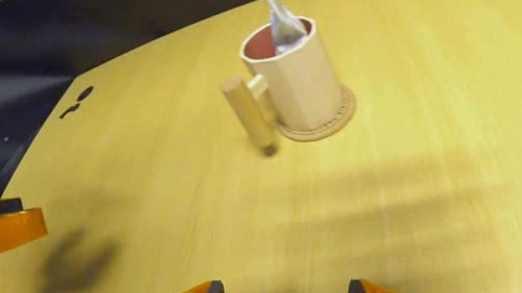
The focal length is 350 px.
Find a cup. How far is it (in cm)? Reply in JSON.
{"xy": [293, 98], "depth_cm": 32.3}
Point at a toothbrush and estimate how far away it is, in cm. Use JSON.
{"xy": [289, 31], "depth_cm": 28.9}
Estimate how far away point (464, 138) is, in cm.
26.6
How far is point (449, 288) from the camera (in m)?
0.190
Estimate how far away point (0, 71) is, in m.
0.649
